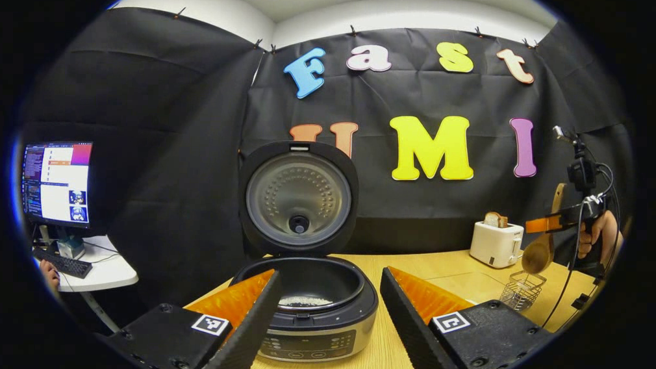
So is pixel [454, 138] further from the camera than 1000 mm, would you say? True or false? False
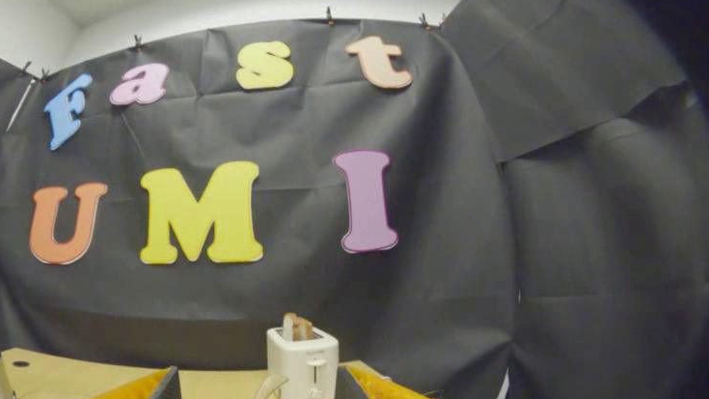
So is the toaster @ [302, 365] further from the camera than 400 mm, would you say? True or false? True
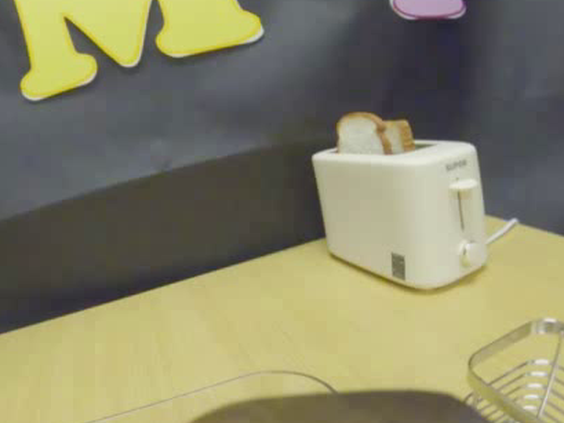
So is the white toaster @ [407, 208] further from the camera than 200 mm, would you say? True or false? True
